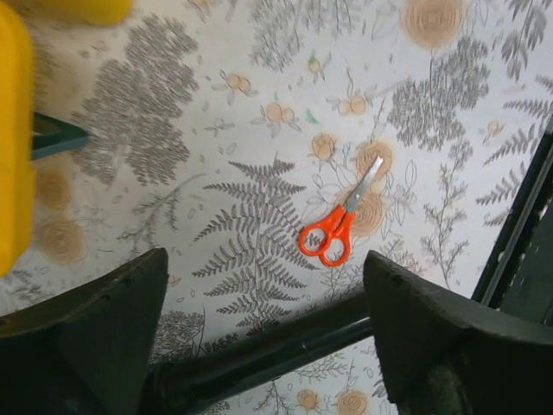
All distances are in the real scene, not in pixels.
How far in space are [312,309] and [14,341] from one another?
0.27 m

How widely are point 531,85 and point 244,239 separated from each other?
24.0 centimetres

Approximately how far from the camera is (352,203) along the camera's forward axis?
0.944ft

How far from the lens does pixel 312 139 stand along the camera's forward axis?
0.28 meters

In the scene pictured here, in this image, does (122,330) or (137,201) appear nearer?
(122,330)

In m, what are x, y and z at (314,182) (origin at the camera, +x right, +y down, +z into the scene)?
(0.029, -0.019, 0.286)

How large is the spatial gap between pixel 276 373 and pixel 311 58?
9.25 inches

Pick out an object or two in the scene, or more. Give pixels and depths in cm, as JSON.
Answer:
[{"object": "black torch", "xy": [271, 347], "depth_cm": 28.3}]

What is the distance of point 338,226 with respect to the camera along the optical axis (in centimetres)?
29.2

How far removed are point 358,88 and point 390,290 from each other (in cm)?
19.3

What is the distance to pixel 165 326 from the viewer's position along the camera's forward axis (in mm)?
310

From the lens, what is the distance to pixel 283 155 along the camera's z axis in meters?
0.28

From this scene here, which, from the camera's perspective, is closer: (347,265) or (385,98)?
(385,98)

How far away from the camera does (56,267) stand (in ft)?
0.98

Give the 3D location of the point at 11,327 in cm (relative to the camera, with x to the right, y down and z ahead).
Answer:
(-5.2, 2.3, 7.0)

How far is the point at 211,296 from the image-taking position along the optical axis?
0.30 metres

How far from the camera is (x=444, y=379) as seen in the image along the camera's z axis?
81 millimetres

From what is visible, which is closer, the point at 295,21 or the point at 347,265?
the point at 295,21
